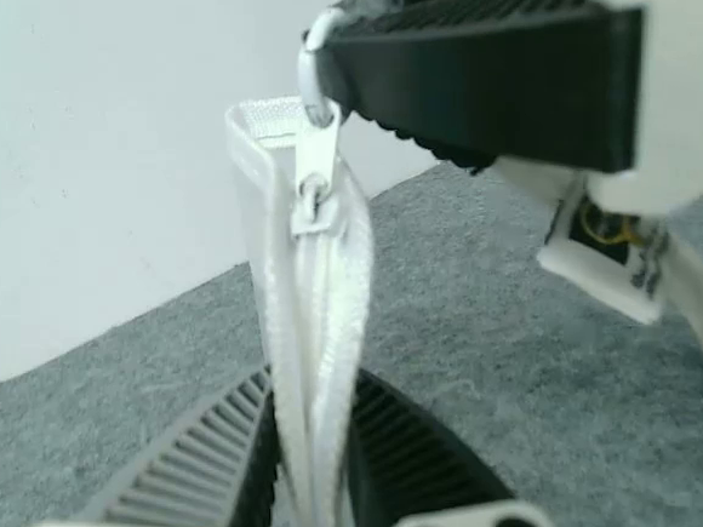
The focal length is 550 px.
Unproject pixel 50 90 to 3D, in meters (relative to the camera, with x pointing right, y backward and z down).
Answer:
(-0.218, -0.399, -0.125)

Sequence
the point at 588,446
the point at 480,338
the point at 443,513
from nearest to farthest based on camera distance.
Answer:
the point at 443,513 → the point at 588,446 → the point at 480,338

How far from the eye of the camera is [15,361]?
18.01 inches

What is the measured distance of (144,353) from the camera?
0.389m

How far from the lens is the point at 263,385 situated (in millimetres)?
112

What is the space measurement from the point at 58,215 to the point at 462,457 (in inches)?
16.95

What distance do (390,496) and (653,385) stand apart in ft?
0.759

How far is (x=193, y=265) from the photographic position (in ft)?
1.613

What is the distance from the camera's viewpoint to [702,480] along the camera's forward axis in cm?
22.7

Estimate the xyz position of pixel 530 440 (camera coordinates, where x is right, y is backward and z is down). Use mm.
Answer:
(85, -261, 84)

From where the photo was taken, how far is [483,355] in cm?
30.7

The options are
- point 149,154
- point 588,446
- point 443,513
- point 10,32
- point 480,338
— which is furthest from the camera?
point 149,154

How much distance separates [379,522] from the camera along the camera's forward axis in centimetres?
8.3

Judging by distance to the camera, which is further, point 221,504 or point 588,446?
point 588,446

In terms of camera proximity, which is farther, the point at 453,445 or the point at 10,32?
the point at 10,32

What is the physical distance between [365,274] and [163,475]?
0.163 feet

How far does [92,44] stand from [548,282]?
1.175ft

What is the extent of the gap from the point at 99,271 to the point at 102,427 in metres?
0.162

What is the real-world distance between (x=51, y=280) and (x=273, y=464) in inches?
16.39

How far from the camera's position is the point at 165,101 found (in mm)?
438

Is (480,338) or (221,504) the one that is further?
(480,338)

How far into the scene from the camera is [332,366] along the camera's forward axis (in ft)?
0.346

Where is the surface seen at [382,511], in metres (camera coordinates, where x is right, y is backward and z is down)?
(0.005, -0.081, 0.037)
